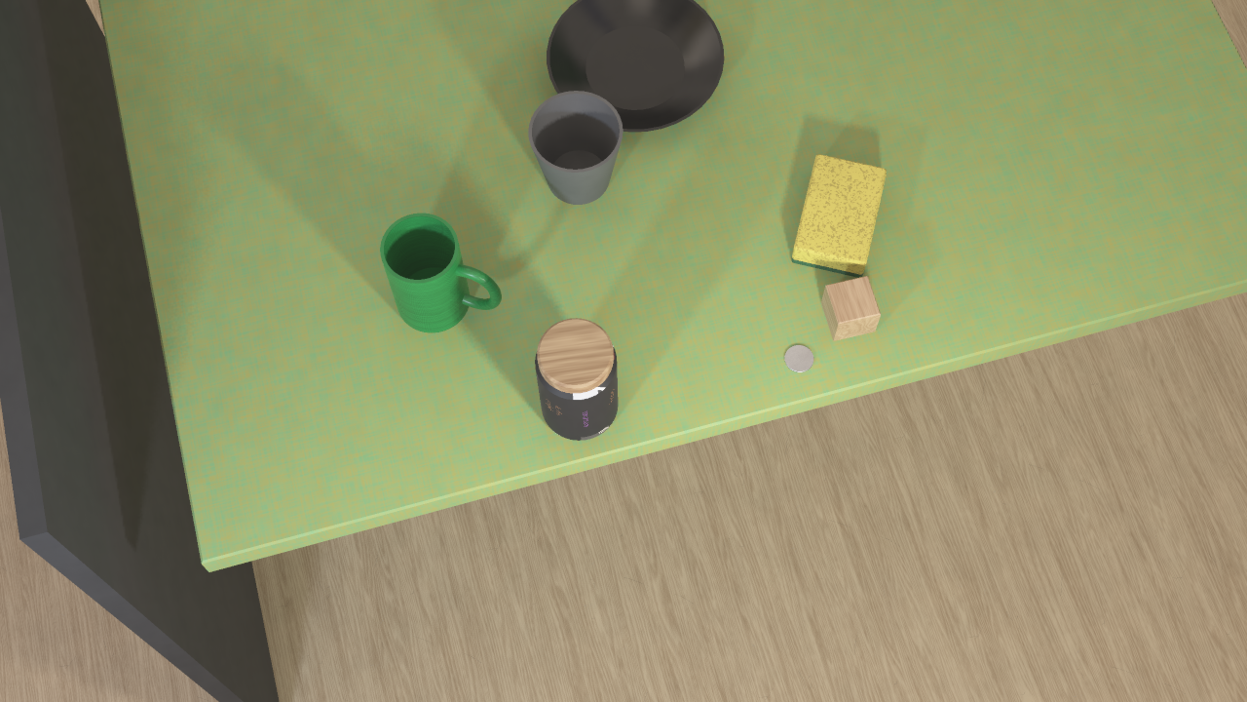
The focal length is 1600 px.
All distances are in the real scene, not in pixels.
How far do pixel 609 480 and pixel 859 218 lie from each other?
2.441 ft

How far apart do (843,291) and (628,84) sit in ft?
0.981

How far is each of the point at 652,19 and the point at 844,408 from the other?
2.444 feet

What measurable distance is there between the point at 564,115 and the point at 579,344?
26.2 cm

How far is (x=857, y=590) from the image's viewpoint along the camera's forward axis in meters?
2.005

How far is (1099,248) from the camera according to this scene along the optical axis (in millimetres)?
1436

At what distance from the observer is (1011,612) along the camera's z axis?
1993 millimetres

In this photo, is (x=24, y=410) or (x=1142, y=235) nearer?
(x=24, y=410)

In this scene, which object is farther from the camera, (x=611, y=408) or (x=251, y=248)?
(x=251, y=248)

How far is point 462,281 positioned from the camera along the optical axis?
136.6 centimetres

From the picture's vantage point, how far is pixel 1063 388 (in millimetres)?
2112

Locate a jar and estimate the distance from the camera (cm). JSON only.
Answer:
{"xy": [577, 378], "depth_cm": 125.9}

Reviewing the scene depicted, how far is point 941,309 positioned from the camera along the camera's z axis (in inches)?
55.62

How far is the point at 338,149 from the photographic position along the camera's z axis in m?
1.481

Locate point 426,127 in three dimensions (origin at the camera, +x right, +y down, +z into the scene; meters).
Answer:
(-0.184, -0.209, 1.490)

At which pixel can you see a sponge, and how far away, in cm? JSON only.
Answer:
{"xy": [839, 215], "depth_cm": 141.8}

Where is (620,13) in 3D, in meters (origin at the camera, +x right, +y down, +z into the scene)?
(-0.003, -0.323, 1.528)

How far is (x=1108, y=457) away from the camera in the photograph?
6.801ft

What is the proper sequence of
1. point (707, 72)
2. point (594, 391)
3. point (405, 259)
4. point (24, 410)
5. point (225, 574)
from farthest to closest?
point (225, 574)
point (707, 72)
point (405, 259)
point (594, 391)
point (24, 410)
